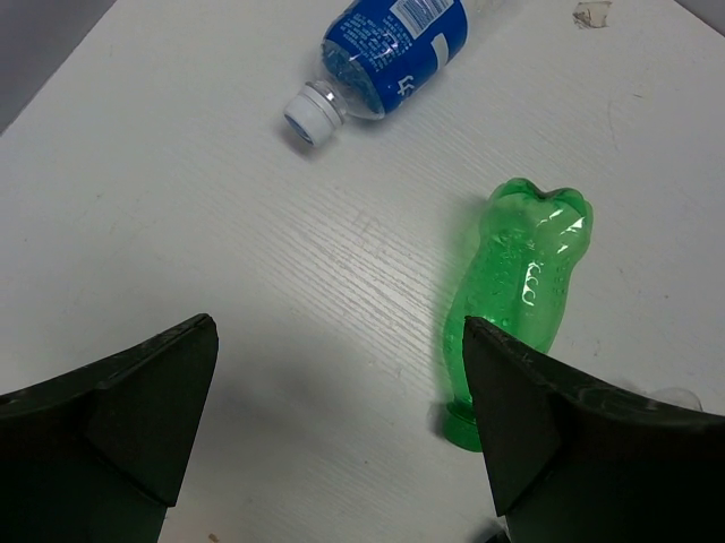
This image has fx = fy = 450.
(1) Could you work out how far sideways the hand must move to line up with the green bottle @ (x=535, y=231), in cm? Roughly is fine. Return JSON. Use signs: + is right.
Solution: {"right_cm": 10}
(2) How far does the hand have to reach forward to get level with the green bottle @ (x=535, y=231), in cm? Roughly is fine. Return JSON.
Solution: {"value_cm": 9}
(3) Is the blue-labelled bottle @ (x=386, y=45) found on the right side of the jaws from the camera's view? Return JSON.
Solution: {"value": true}
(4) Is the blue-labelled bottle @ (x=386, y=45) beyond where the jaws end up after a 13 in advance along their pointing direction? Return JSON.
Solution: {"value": false}
